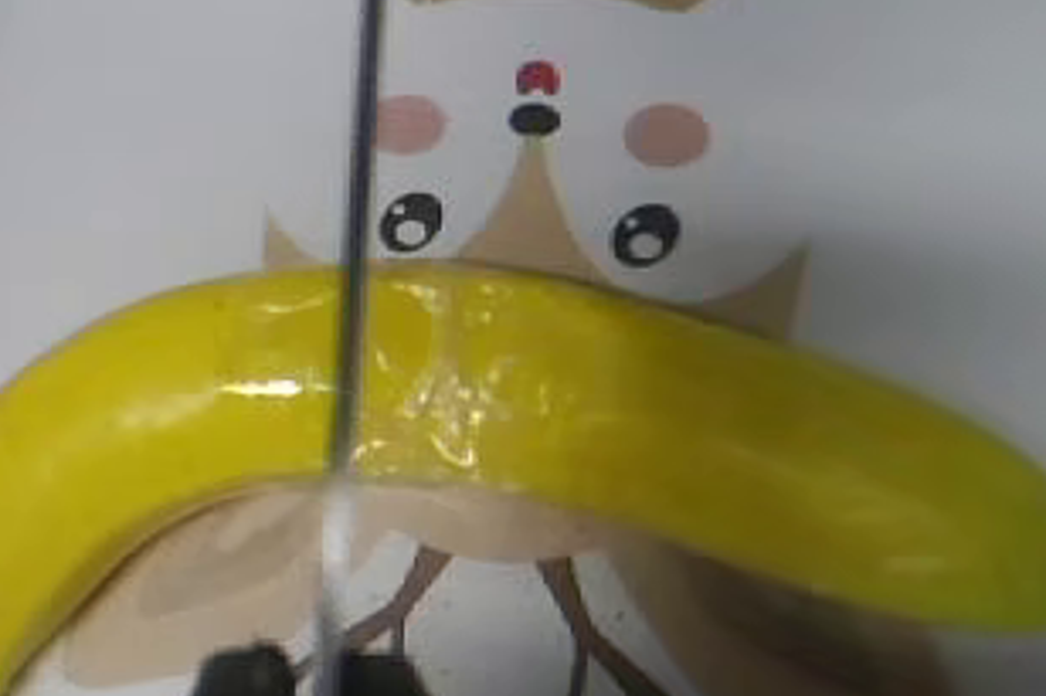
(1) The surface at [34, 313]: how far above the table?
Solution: Approx. 0 millimetres.
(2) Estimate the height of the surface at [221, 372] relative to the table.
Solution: Approx. 22 millimetres.
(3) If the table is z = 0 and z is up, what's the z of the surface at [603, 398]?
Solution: Approx. 19 millimetres.
